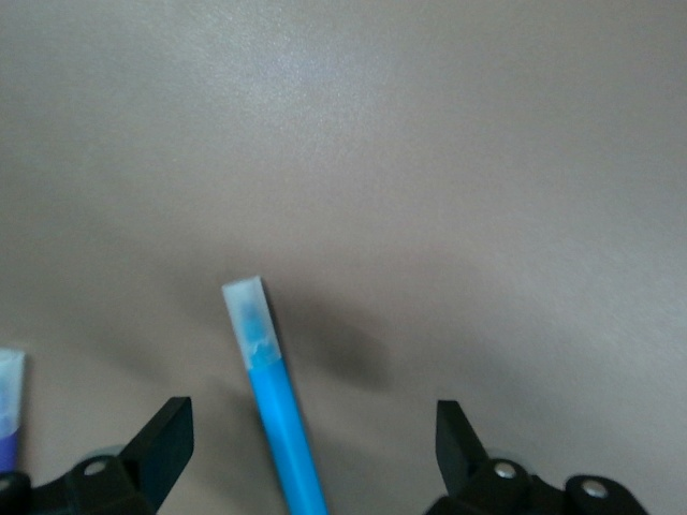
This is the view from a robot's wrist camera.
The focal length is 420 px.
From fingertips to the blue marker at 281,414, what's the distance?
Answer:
Something like 0.7 in.
